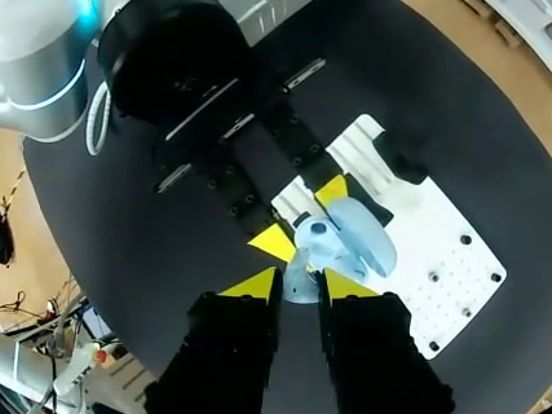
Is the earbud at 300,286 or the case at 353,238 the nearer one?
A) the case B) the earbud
B) the earbud

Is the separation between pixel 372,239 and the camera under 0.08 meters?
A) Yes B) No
B) No

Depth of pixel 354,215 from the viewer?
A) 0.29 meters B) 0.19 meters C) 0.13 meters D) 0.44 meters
C) 0.13 meters

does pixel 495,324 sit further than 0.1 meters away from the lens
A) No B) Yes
B) Yes

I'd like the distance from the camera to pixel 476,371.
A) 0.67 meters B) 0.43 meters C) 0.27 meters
C) 0.27 meters

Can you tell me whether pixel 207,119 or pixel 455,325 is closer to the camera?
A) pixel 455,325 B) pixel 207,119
B) pixel 207,119

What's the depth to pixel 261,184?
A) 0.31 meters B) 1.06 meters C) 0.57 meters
A) 0.31 meters

